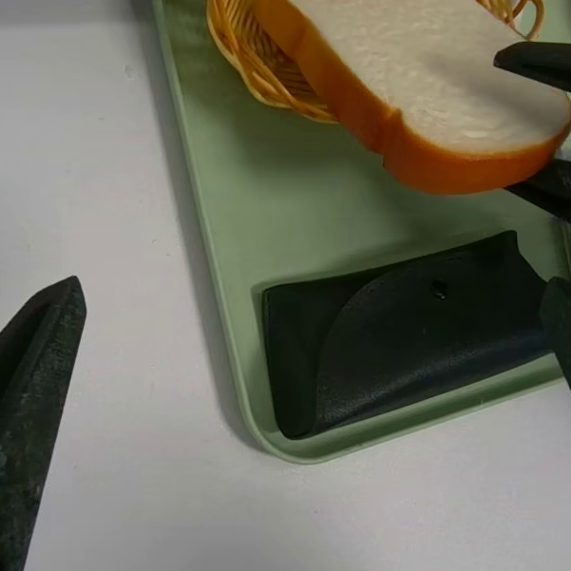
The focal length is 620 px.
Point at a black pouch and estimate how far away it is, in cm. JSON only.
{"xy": [383, 336], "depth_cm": 28.2}
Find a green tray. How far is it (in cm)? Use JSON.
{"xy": [307, 213], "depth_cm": 31.3}
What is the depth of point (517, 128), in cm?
23.9
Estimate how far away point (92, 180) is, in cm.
27.9
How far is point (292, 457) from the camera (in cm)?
28.6
